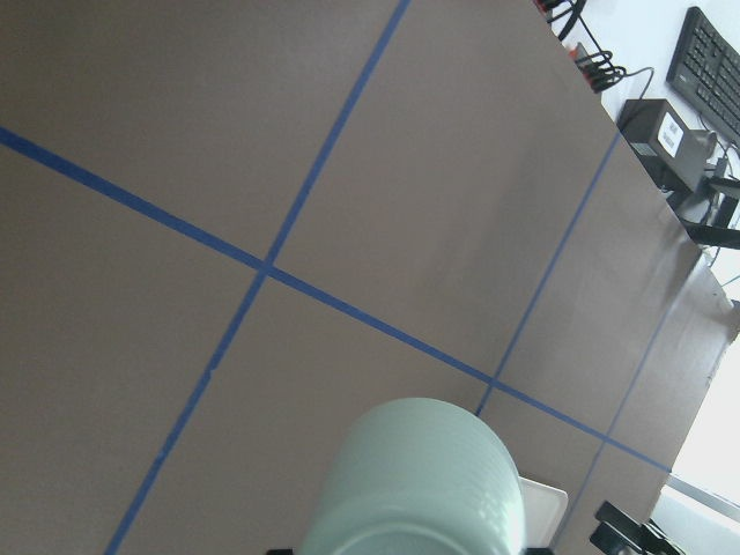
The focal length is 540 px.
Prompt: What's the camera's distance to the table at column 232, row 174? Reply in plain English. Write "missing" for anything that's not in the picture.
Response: Depth: 44.0 centimetres.

